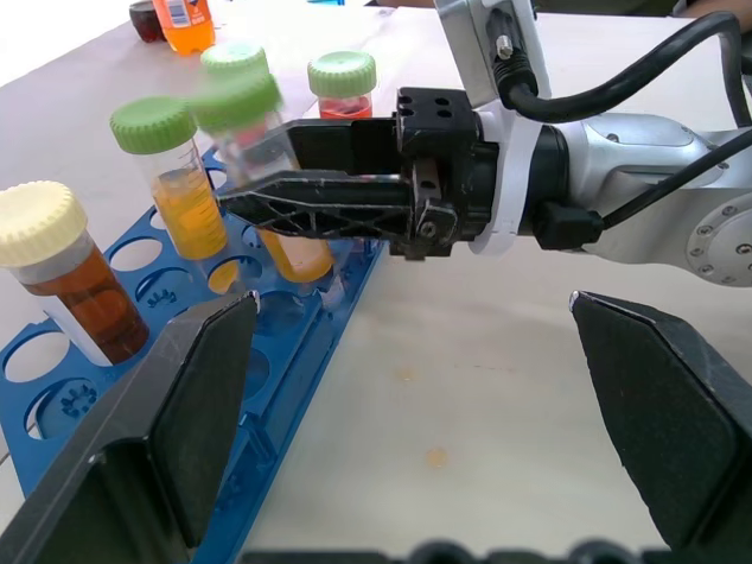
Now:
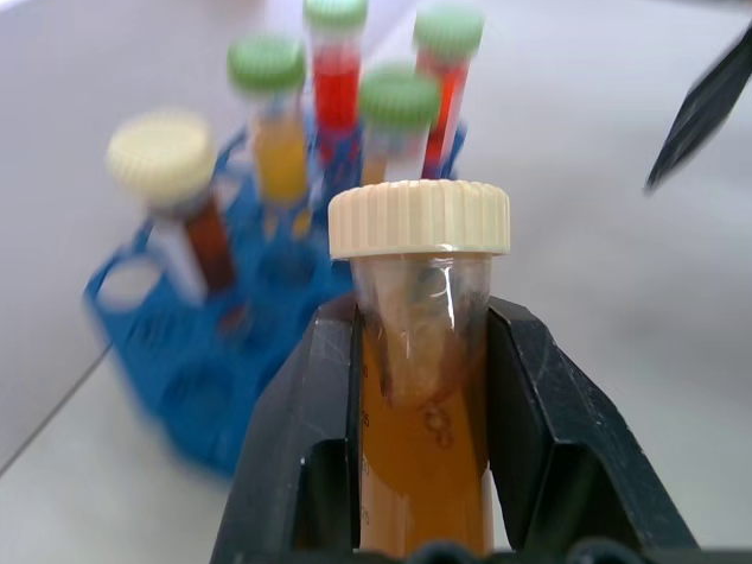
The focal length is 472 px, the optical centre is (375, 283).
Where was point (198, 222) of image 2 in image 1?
[77, 287]
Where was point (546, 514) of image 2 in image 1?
on the gripper
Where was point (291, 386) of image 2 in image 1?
on the gripper
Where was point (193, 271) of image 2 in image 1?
[87, 339]
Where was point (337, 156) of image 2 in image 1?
hidden
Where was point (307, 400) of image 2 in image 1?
on the gripper
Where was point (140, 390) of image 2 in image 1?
[30, 474]
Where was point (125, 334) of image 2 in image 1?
[21, 414]
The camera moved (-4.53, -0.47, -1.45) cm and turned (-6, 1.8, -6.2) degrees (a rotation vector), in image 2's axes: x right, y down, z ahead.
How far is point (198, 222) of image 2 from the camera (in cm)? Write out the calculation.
Match in image 1: (77, 287)
Lens distortion: small
With the camera's turn undone = (77, 287) rotated by (6, -1.8, 6.2) degrees = (57, 203)
Disparity in x = 57 - 198 = -141 px
Pixels from centre = 57 - 375 = -318 px
Depth = (focal length · move right - pixels from centre · move ahead) / disparity = (472 · (-4.53) - (-318) · (-1.45)) / (-141) = (-2138.16 - 461.1) / (-141) = -2599.26 / (-141) = 18.4 cm
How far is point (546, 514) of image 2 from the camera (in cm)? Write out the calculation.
Match in image 1: it moves with the camera, so can't triangulate
Depth ≈ 6.5 cm
